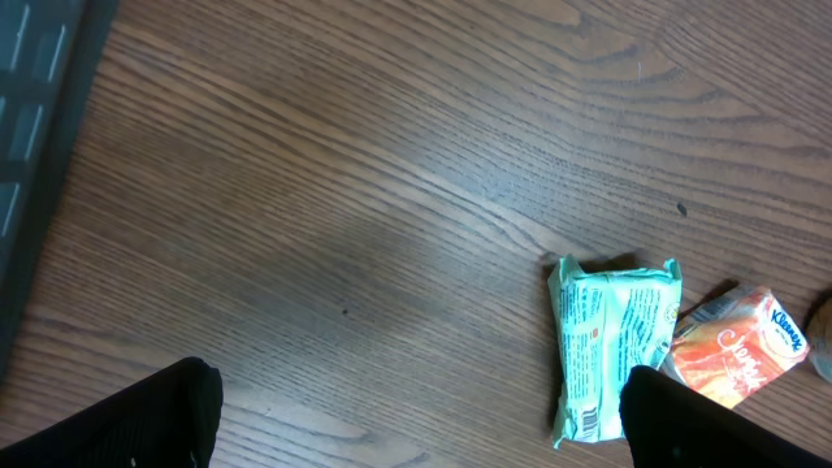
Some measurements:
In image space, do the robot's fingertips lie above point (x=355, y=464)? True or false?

True

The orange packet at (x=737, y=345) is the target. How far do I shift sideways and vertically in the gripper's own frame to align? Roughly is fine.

Right by 191 mm / down by 95 mm

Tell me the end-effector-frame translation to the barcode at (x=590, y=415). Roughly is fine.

Right by 104 mm / down by 135 mm / forward by 107 mm

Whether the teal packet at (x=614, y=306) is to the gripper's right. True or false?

True

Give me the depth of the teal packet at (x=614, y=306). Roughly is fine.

238 mm

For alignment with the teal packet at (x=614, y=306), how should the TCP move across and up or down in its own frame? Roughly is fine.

Right by 112 mm / down by 68 mm

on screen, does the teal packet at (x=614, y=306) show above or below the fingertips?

Above

